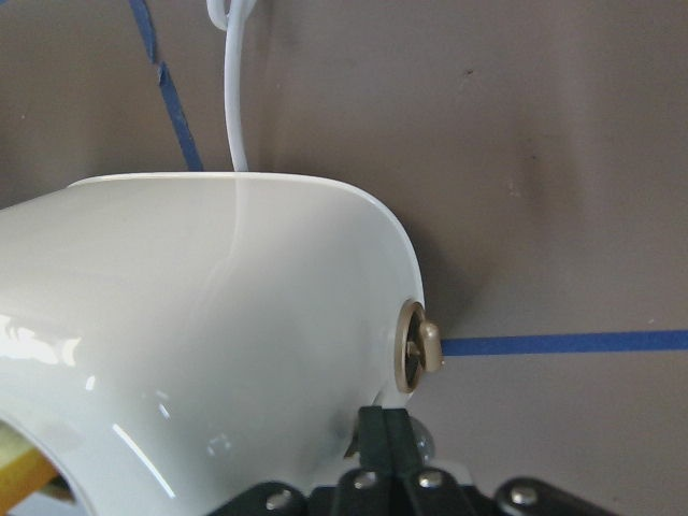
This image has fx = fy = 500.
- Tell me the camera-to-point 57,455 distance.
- 0.122 m.
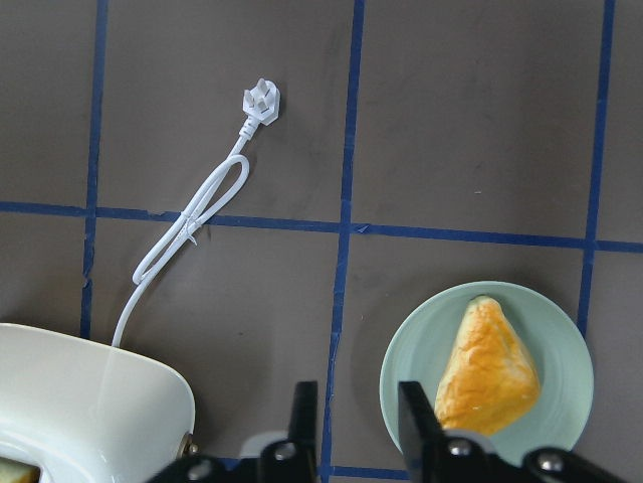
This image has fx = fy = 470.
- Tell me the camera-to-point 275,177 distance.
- 0.448 m.
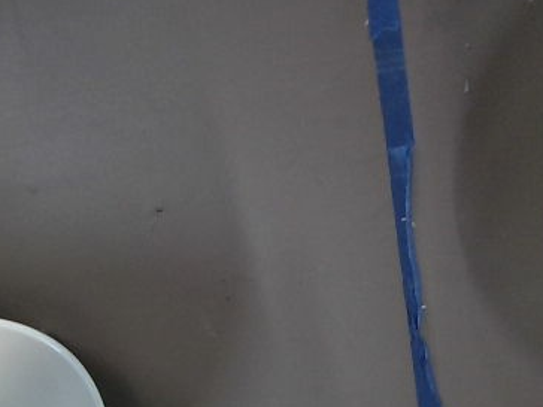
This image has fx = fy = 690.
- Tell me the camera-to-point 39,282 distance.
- 0.277 m.
